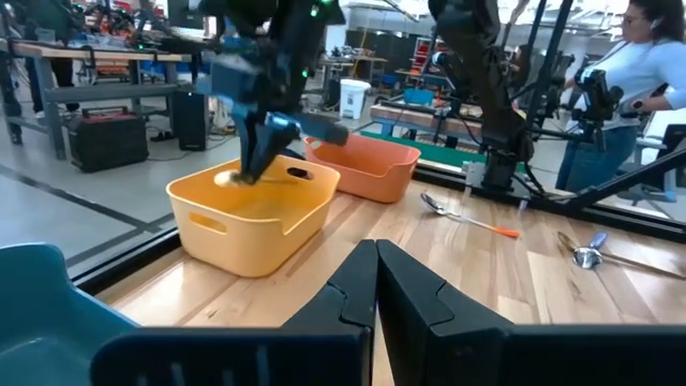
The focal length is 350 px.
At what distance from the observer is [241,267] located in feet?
1.226

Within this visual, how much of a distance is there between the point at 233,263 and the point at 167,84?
381.6 cm

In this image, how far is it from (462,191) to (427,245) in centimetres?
27.9

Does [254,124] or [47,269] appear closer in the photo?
[47,269]

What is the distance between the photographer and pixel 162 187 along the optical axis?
8.580 feet

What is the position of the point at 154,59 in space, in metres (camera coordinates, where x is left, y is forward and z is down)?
(1.833, 3.314, -1.320)

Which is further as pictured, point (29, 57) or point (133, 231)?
point (29, 57)

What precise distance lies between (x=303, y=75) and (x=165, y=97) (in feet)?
13.368

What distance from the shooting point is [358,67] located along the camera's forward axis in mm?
4896

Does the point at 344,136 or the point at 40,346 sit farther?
the point at 344,136

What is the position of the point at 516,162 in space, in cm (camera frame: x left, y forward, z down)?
(-33.5, 67.9, -6.7)

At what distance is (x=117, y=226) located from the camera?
2.029m

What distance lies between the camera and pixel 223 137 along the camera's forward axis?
4068 millimetres

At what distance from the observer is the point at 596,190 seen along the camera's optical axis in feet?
2.110

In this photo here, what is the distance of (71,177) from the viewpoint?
2.564m

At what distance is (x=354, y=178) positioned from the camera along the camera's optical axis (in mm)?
606

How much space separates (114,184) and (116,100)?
104.8 centimetres

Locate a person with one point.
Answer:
(632, 86)
